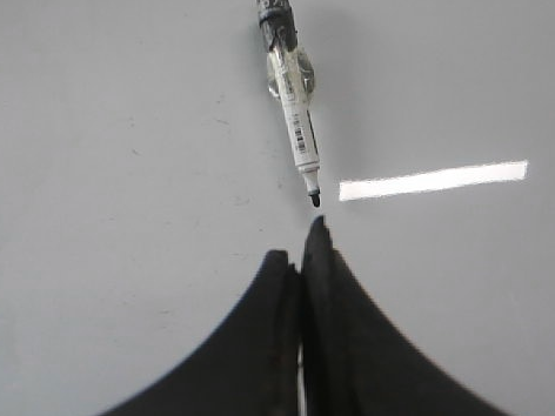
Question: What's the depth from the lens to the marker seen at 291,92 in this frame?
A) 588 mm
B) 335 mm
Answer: B

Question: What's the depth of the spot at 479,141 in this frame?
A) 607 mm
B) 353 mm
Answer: B

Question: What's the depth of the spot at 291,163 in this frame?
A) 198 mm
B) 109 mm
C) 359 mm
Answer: C

